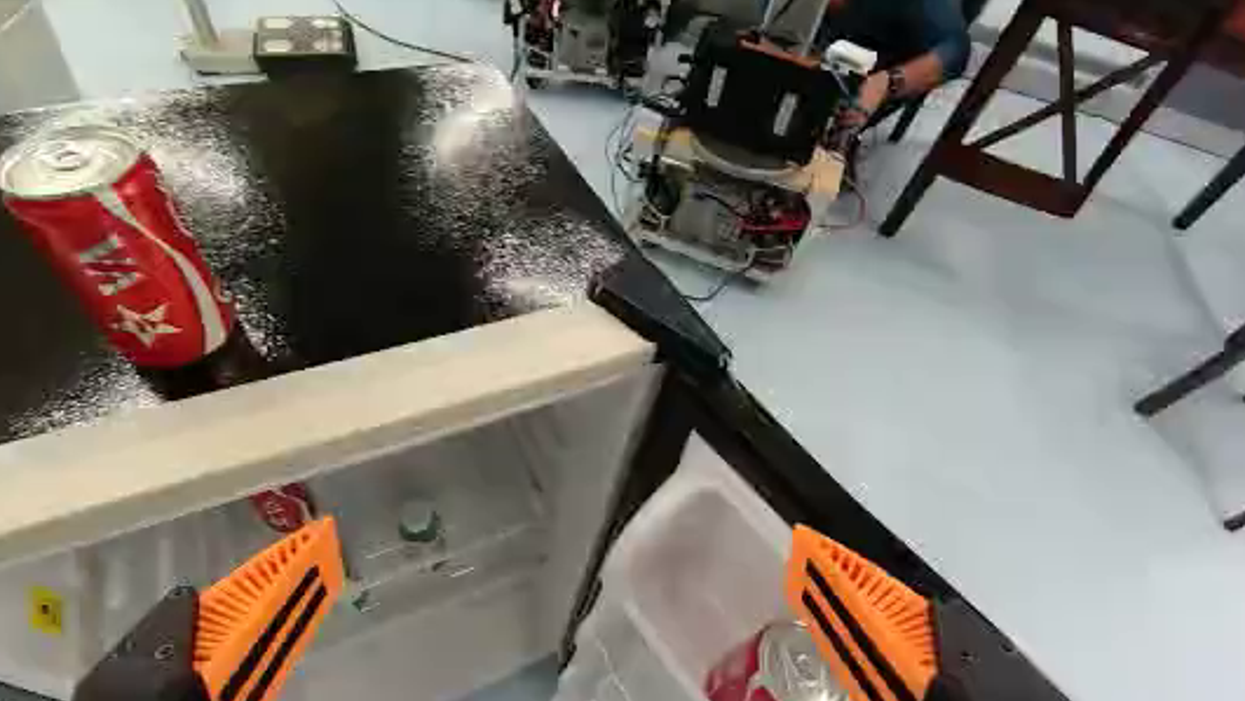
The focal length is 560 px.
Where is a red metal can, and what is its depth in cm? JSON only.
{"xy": [83, 188], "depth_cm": 23.6}
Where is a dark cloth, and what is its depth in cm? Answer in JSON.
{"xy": [901, 12], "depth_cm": 151.1}
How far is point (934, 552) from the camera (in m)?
1.168
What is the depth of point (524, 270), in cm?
36.8
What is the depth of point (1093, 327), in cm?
165.9
